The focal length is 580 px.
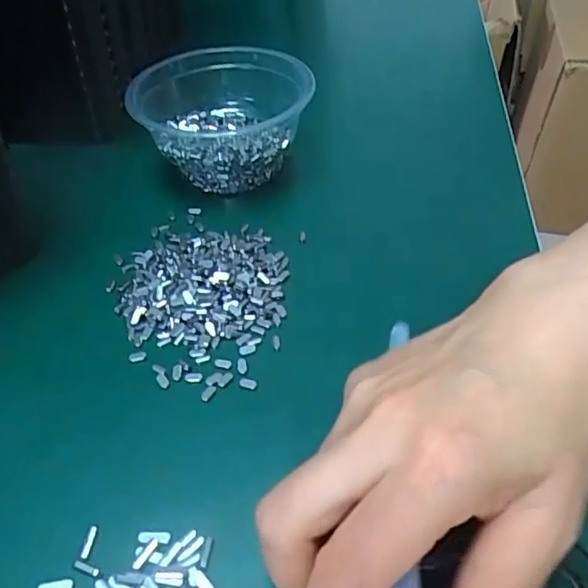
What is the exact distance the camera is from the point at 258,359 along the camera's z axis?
27.3cm

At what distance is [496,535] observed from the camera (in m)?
0.171

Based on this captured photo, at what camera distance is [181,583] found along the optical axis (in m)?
0.202

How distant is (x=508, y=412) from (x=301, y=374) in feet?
0.380

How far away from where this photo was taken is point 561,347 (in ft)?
0.638

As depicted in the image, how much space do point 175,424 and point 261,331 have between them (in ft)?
0.200

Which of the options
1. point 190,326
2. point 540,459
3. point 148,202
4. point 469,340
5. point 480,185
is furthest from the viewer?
point 480,185

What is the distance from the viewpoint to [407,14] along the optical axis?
2.027 ft

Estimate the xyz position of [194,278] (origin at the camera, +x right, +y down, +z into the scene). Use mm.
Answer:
(-51, -8, 297)

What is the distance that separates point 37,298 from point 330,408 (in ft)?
0.555

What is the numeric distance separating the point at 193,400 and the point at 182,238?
0.356ft

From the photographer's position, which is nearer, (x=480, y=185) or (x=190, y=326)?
(x=190, y=326)

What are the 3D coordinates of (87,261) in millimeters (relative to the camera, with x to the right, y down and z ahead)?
(-116, -18, 326)

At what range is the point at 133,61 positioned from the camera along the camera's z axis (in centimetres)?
44.2

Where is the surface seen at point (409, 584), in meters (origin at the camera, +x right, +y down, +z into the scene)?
(0.032, 0.080, 0.161)

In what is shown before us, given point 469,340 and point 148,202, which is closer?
point 469,340

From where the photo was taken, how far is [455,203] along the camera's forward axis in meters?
0.679

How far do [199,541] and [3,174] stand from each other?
0.694ft

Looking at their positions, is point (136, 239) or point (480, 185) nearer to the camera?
point (136, 239)

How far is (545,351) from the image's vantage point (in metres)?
0.192

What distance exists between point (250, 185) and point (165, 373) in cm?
14.5

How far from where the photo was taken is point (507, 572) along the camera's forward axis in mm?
167

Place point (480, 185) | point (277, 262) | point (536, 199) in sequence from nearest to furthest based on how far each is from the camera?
point (277, 262) → point (480, 185) → point (536, 199)
